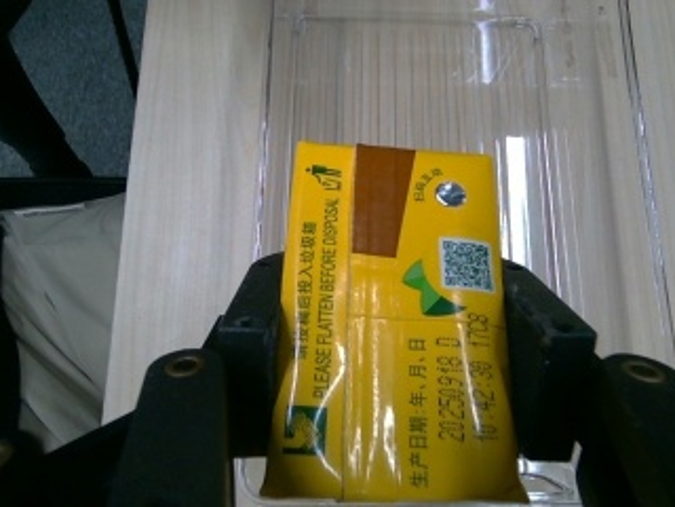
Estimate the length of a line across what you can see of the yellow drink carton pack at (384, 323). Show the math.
True span ≈ 4.0 cm
Edge pixels: (283, 320), (503, 328)
Span in pixels = sqrt((503 - 283)^2 + (328 - 320)^2) = 220 px
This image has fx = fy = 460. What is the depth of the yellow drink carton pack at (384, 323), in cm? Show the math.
Depth = focal length * true span / span in pixels = 460 * 4.0 / 220 = 8.4 cm
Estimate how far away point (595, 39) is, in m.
0.283
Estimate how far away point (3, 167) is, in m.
0.943
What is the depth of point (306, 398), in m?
0.079
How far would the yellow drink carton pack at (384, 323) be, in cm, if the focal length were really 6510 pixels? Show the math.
Depth = focal length * true span / span in pixels = 6510 * 4.0 / 220 = 118.4 cm
